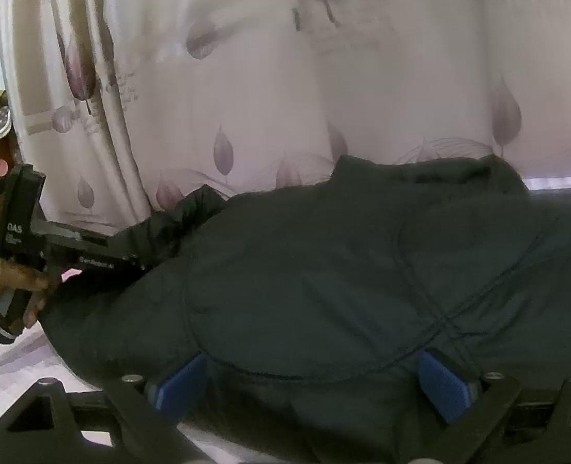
point (497, 99) depth (centimetres):
44.9
z offset point (485, 149) from point (28, 208) (centimetres):
20.8
nearer item, point (347, 133) vs point (156, 198):
point (347, 133)
point (12, 211) z distance from camera (centimetres):
28.4
point (252, 118) depth estimate (centimetres):
68.6
